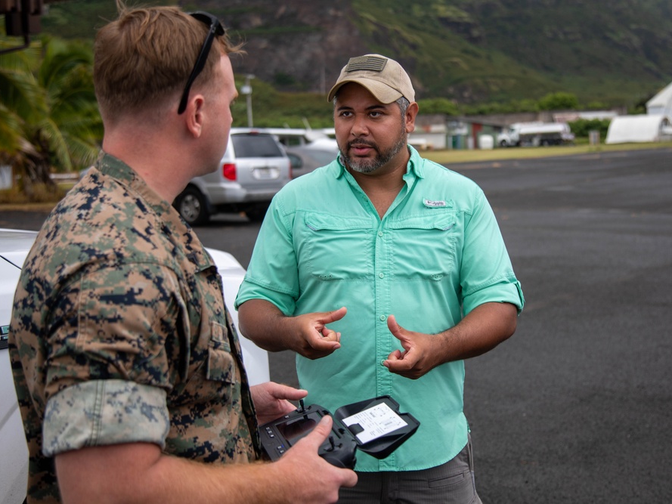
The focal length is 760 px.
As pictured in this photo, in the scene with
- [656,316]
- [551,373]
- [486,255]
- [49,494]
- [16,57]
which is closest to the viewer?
[49,494]

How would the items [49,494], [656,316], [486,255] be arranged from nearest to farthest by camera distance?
[49,494]
[486,255]
[656,316]

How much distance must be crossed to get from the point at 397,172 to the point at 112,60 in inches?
54.2

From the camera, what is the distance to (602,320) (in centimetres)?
694

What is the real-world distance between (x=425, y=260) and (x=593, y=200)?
16.1 metres

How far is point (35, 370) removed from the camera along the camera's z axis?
1360 mm

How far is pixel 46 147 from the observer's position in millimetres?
20630

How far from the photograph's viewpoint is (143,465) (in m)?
1.31

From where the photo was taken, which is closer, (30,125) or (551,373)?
(551,373)

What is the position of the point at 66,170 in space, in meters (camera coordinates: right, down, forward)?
(-7.15, -2.16, 20.17)

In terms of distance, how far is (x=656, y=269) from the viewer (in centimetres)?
917

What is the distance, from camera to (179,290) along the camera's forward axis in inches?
55.2

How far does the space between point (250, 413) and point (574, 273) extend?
796 centimetres

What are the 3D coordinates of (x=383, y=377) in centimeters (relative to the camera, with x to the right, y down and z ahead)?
(15, 40, 245)

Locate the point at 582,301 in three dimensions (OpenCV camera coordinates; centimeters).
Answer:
(248, 49, 771)

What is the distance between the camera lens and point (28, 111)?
59.9 feet

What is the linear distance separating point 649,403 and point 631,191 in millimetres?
15673

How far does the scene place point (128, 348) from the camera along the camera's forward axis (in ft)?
4.22

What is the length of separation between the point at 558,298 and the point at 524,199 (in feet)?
36.0

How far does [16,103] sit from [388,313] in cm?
1787

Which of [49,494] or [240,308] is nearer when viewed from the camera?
[49,494]

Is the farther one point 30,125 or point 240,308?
point 30,125

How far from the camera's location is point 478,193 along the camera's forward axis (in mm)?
2633
